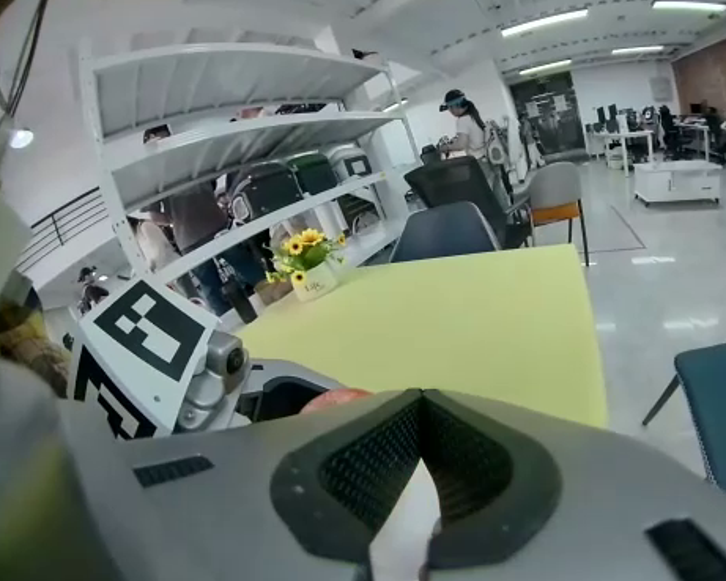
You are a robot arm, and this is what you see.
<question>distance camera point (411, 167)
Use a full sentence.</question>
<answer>From the viewpoint of this photo, point (411, 167) is 71.9 inches away.</answer>
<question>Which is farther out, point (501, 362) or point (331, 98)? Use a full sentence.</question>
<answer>Given point (501, 362) and point (331, 98), the farther one from the lens is point (331, 98).</answer>
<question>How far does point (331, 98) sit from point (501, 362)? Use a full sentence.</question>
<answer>As the crow flies, point (501, 362) to point (331, 98) is 101.4 inches.</answer>
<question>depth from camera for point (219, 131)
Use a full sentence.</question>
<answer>Point (219, 131) appears at a camera distance of 33.3 inches.</answer>
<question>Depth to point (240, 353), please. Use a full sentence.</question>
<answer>Point (240, 353) lies at roughly 6.4 inches from the camera.</answer>
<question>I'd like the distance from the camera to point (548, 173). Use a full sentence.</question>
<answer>As far as I can tell, point (548, 173) is 40.8 inches from the camera.</answer>
